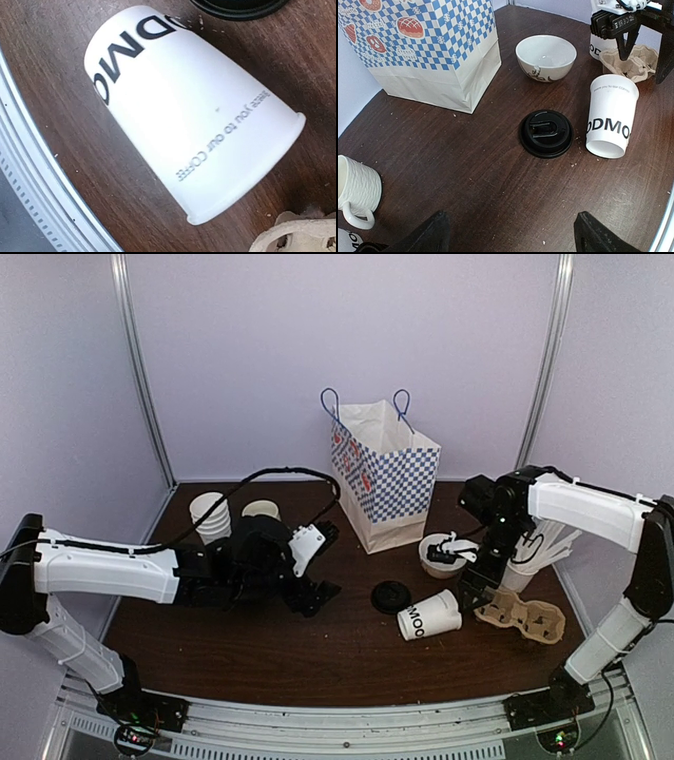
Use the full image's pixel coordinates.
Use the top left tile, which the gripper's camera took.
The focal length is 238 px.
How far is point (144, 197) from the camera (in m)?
0.213
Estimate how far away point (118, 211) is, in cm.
22.8
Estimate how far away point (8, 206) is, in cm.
29.0
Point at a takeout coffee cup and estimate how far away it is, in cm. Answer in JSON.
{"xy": [188, 110], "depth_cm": 9.8}
